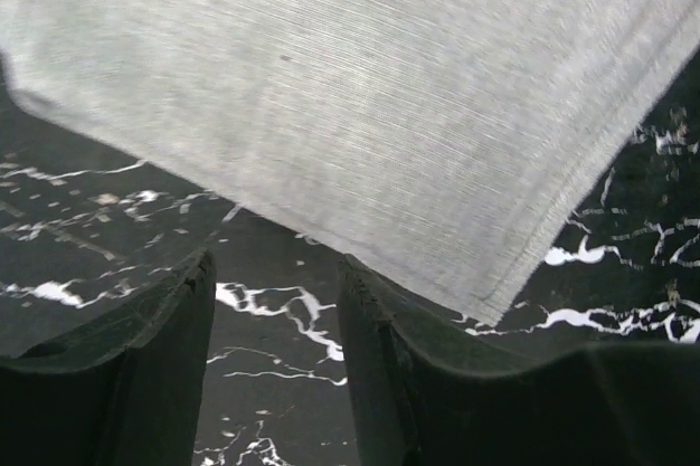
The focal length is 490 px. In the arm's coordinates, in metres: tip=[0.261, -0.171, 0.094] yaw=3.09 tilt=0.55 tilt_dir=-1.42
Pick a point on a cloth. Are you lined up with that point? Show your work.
Cloth: at (399, 81)
Going straight down, the gripper lands at: (296, 185)
Gap right in the picture ≈ 0.043 m
Gap up in the picture ≈ 0.047 m
Picture right, in the arm's axes = (cos(yaw), sin(yaw)) = (cos(3.09), sin(3.09)) = (-0.999, 0.052)
Picture up, in the arm's axes = (-sin(yaw), cos(yaw)) = (-0.052, -0.999)
Move = gap right × picture right + gap up × picture up = 0.043 × (-0.999, 0.052) + 0.047 × (-0.052, -0.999) = (-0.045, -0.045) m
New position = tip + move = (0.261, -0.171) + (-0.045, -0.045) = (0.216, -0.216) m
Length of the move = √((-0.045)² + (-0.045)²) = 0.064 m
Lined up (within 0.02 m)? 0.064 ≥ 0.02, so no
